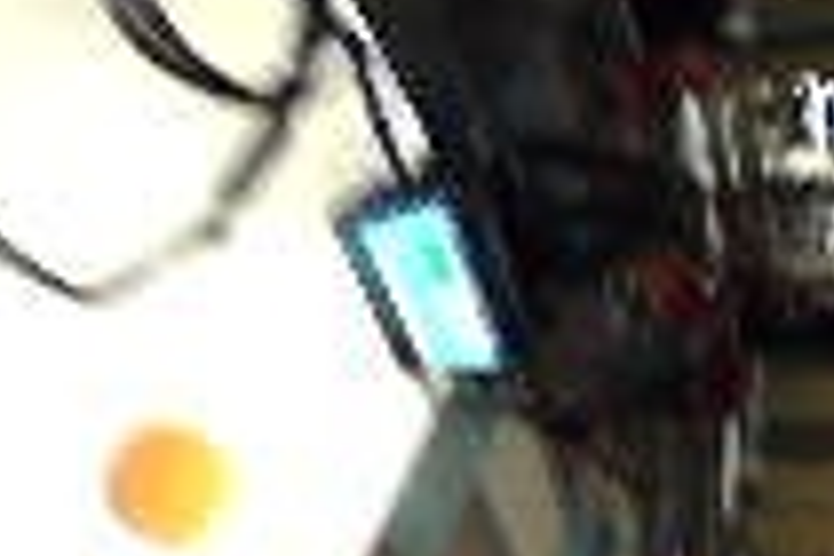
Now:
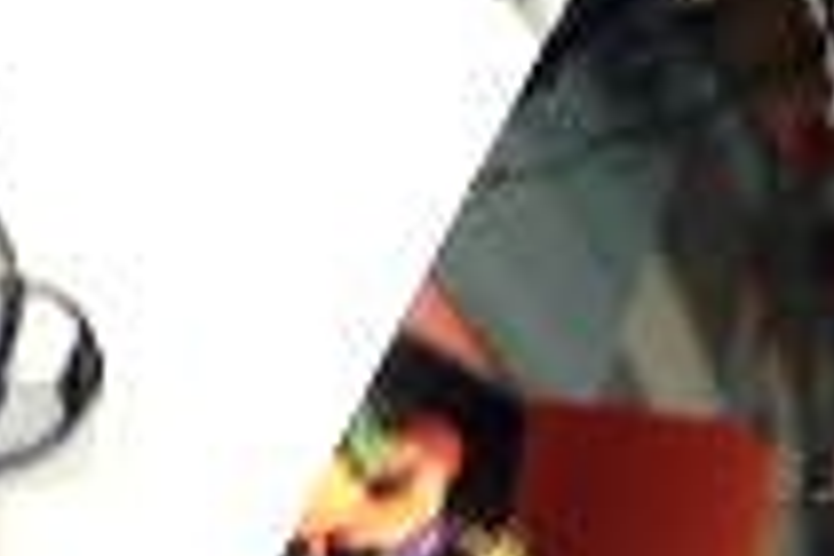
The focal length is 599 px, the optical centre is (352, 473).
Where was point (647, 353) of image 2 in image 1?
[502, 491]
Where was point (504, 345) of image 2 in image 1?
hidden
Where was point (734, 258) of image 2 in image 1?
[592, 397]
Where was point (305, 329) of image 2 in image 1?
out of view
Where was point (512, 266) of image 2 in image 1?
hidden
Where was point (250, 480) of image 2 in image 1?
out of view
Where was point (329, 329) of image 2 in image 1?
out of view
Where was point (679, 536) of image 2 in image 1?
out of view
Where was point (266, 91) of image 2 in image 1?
out of view
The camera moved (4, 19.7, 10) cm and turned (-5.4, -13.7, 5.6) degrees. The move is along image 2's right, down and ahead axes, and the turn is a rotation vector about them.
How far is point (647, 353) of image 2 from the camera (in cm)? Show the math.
In image 1: (502, 491)
Lens distortion: too large to triangulate
Estimated depth: about 194.7 cm
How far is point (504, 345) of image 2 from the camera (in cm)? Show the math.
In image 1: hidden, so can't triangulate
Estimated depth: about 146.3 cm
